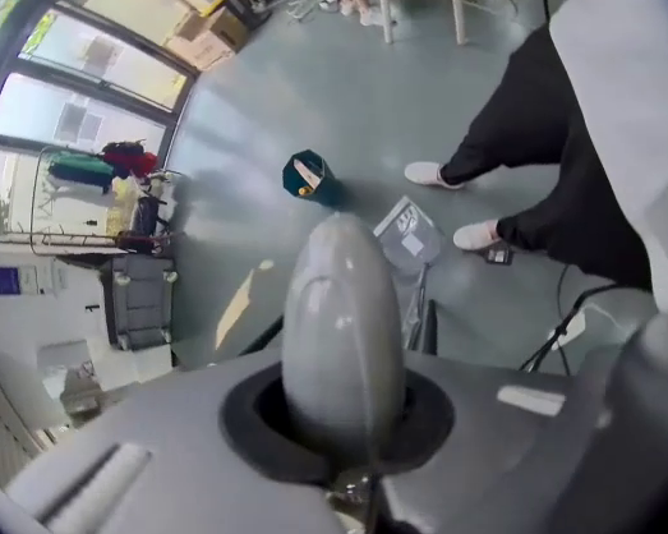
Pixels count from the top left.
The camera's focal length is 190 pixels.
Q: Distance, the spot at pixel 189,156 to the trash can at 307,176? If something is missing from the image, reply 'skip'.
A: 1.60 m
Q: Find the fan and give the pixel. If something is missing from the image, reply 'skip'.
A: skip
Q: The spot at pixel 182,170 or the spot at pixel 369,374: which one is nearer the camera?
A: the spot at pixel 369,374
